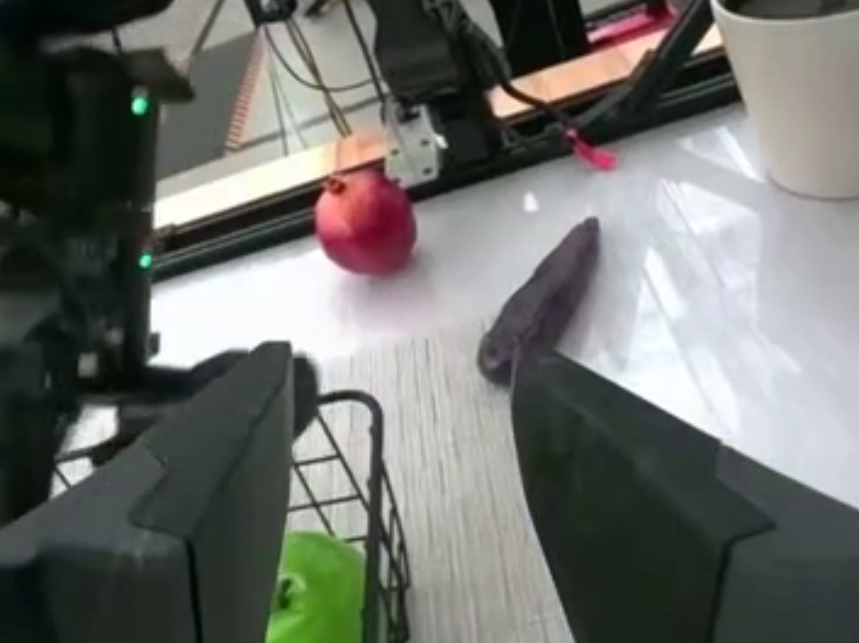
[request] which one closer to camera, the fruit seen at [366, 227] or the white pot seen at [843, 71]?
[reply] the white pot
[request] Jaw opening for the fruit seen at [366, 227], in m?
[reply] 0.078 m
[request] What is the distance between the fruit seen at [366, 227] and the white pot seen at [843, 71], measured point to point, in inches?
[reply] 12.6 in
